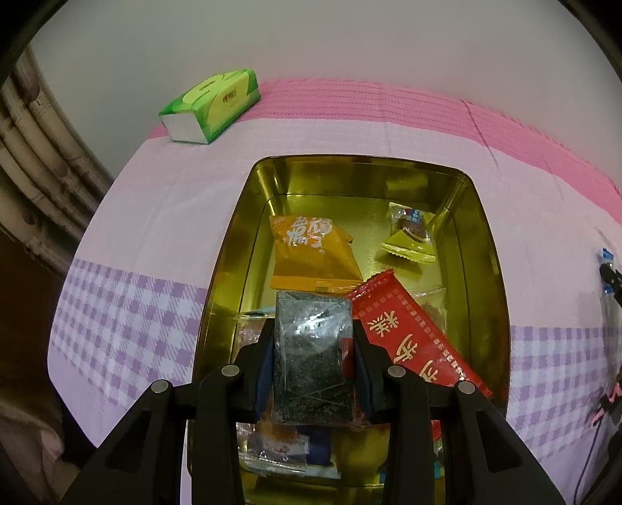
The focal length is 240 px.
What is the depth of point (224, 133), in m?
0.288
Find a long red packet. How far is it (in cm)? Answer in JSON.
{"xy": [411, 342], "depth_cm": 11.9}
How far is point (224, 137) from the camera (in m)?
0.283
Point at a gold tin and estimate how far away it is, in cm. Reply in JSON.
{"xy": [373, 165], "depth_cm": 17.2}
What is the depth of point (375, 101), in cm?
29.3
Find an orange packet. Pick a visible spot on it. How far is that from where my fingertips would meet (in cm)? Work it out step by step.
Where the fingertips would meet: at (311, 324), depth ≈ 13.1 cm
Orange packet: at (311, 253), depth ≈ 15.6 cm
Ahead = object depth - fingertip depth = 15.6 - 13.1 = 2.5 cm
Right of the fingertips ≈ 0.0 cm
Down from the fingertips ≈ -4.1 cm
Straight-line distance = sqrt(ahead^2 + right^2 + down^2) = sqrt(2.5^2 + 0.0^2 + (-4.1)^2) = 4.8 cm
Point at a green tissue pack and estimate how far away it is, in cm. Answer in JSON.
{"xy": [210, 104], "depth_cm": 24.4}
